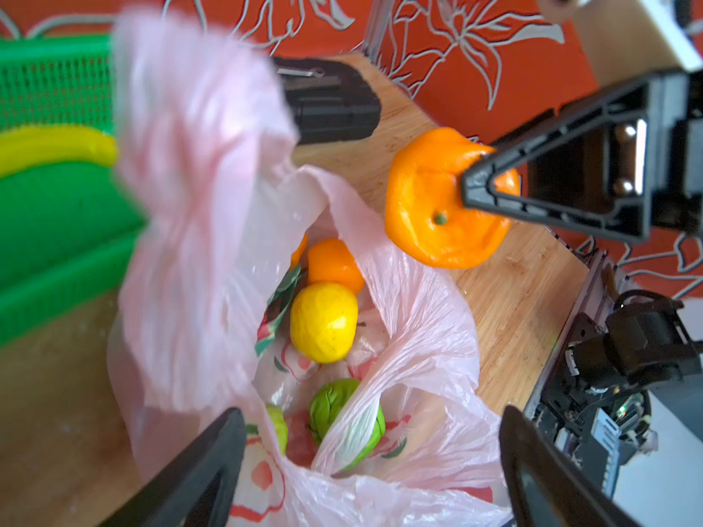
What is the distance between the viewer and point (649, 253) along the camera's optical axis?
1.810 feet

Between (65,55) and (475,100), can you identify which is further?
(475,100)

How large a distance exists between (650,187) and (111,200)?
0.47m

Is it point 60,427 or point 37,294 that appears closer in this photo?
point 37,294

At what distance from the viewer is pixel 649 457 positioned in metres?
0.39

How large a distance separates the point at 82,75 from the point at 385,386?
457 mm

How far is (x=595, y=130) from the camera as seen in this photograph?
12.3 cm

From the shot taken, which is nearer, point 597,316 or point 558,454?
point 558,454

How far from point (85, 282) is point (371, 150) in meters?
0.45

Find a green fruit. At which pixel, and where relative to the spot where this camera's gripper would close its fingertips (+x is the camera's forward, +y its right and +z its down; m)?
(334, 408), offset (0.165, -0.019, 0.069)

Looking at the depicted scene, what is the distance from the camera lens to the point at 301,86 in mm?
456

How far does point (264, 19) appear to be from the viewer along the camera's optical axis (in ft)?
1.84

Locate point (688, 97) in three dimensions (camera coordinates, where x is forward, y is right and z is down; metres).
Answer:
(0.106, 0.133, -0.061)

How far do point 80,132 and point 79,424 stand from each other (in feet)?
0.94

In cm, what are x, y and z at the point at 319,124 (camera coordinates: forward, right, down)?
(47.0, -5.0, -20.9)

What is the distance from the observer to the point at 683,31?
0.12 metres

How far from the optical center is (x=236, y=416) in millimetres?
93

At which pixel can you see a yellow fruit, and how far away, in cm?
[323, 322], 29.1 cm

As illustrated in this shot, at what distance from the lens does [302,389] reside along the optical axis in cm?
31.9
